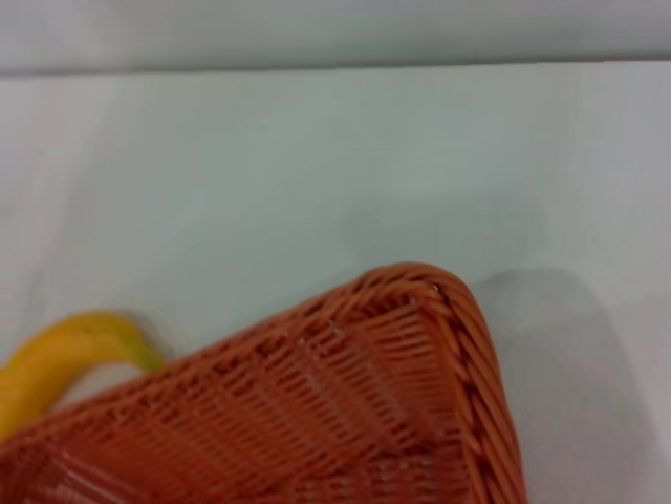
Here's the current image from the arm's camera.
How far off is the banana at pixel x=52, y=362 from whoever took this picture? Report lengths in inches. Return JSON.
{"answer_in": 15.5}

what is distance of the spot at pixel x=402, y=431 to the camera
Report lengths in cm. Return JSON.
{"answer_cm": 30.8}

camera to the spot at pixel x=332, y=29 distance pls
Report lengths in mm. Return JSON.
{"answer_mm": 405}

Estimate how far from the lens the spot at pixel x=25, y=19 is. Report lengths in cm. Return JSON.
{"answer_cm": 49.4}

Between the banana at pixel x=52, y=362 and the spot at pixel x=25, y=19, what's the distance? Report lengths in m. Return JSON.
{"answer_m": 0.276}

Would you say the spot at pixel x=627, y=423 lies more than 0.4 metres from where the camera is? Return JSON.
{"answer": false}

